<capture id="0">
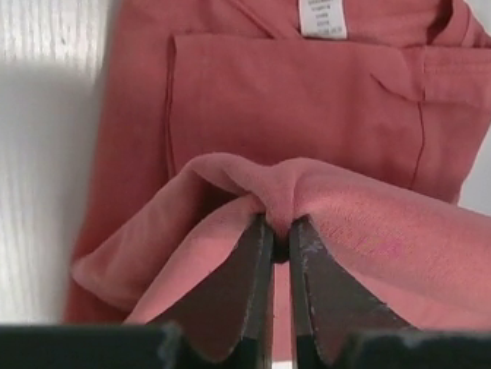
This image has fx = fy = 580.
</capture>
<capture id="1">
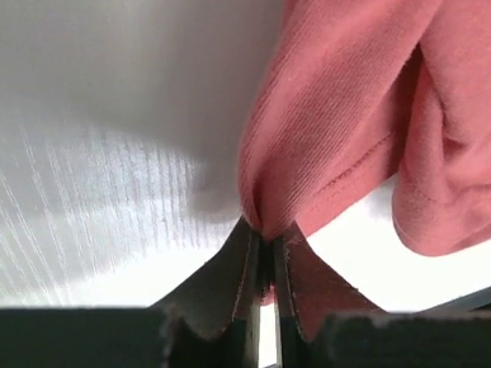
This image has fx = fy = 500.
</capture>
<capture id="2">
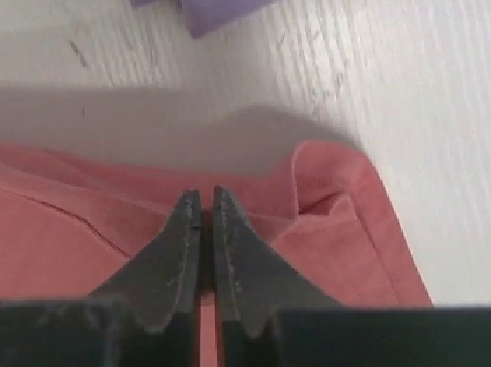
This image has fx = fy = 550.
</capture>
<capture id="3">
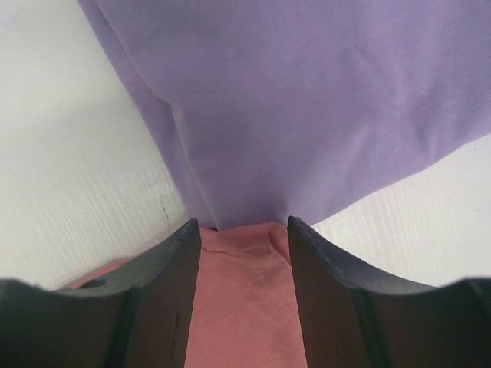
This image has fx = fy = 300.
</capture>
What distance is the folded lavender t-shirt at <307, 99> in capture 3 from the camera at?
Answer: Roughly 16.8 cm from the viewpoint.
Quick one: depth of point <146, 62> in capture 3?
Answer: I'd estimate 16.2 cm.
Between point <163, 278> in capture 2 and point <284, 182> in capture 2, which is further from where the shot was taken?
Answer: Point <284, 182> in capture 2, it's more distant.
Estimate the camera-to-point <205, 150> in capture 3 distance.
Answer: It's 16.9 cm away.
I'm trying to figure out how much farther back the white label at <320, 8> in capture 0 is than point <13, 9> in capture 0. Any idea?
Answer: 6.9 cm, approximately.
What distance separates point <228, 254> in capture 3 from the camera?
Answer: That's 19.4 cm.
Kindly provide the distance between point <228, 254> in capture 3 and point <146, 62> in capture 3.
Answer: Just about 12.5 cm.
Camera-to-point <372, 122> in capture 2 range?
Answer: Close to 22.4 cm.
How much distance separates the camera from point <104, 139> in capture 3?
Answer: Close to 18.5 cm.
